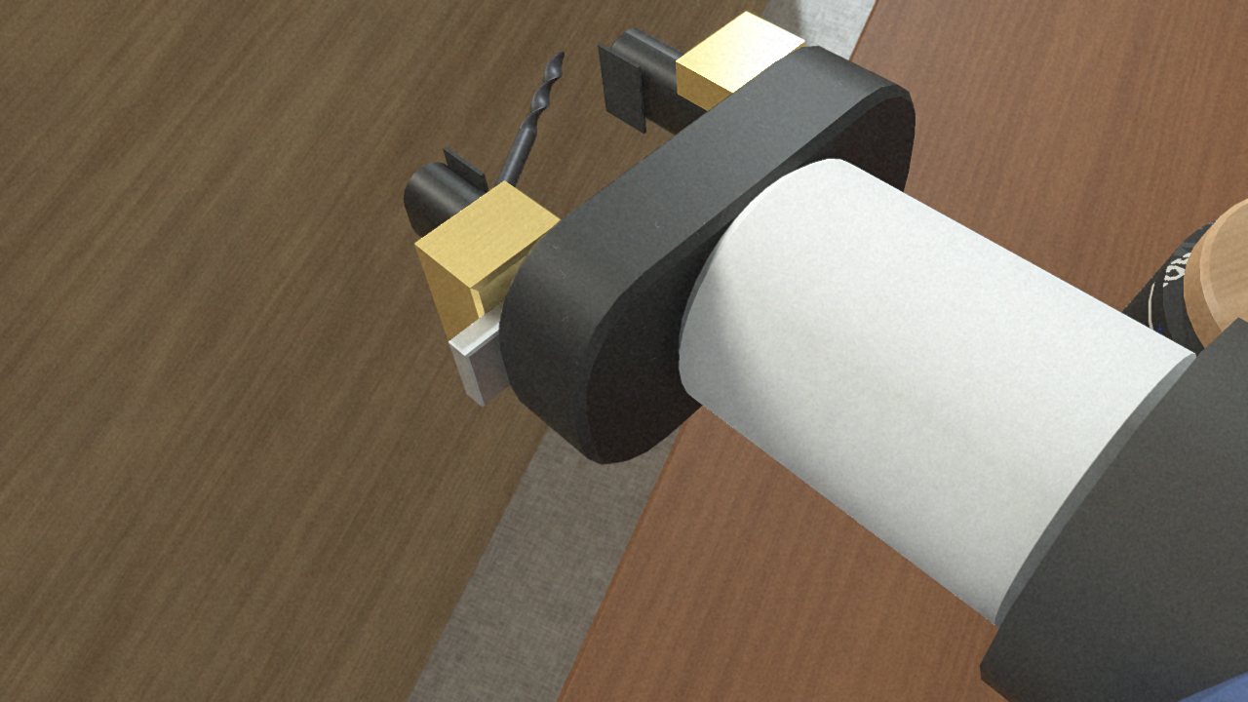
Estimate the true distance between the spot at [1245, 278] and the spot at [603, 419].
roughly 24.5 centimeters
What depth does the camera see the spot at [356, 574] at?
The camera is 88.3 centimeters from the spot at [356, 574].
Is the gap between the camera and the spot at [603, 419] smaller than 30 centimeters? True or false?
true
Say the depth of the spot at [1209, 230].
It's 35.0 centimeters away.
